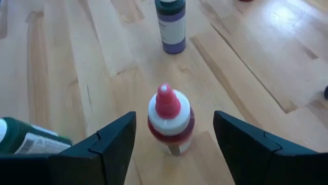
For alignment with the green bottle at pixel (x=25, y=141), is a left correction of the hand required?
Yes
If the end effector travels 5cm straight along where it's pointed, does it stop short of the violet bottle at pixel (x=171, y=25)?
Yes
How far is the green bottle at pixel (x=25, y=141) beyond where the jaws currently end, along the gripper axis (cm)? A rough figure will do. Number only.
2
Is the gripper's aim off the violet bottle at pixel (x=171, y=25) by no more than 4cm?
No
